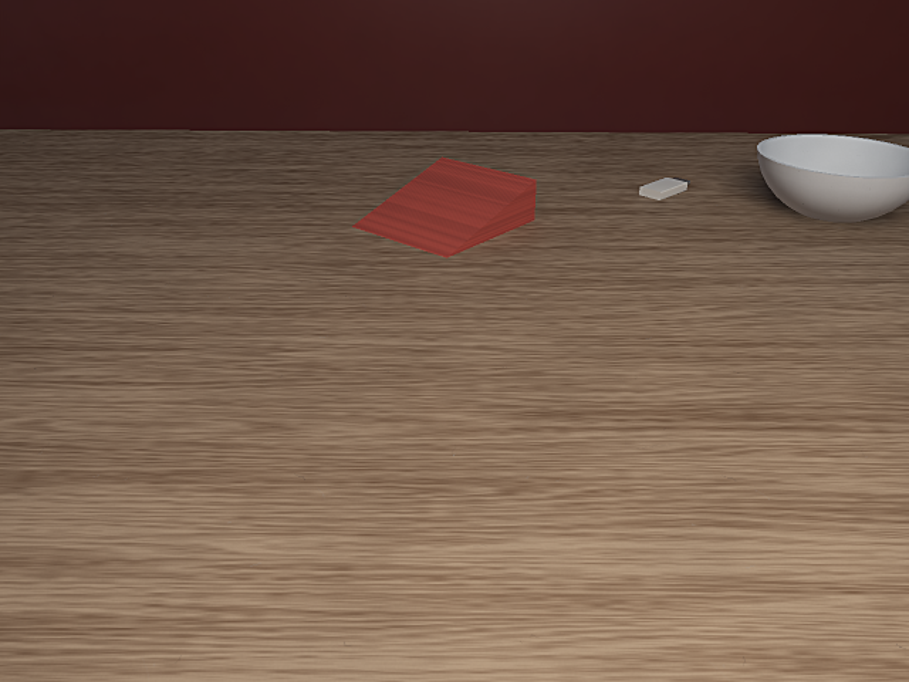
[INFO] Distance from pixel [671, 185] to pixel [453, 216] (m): 0.198 meters
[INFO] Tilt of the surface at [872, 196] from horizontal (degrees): 65°
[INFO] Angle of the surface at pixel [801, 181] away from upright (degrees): 18°
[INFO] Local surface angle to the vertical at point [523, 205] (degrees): 0°
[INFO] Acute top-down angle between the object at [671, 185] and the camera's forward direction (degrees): 46°
